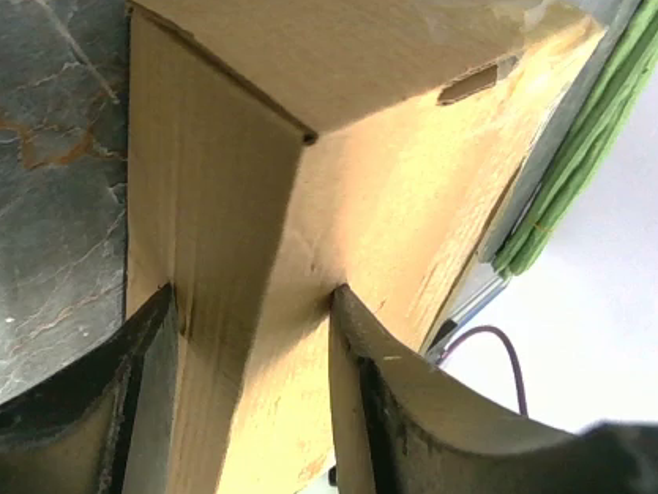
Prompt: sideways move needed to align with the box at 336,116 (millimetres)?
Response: Looks like 13 millimetres to the right.

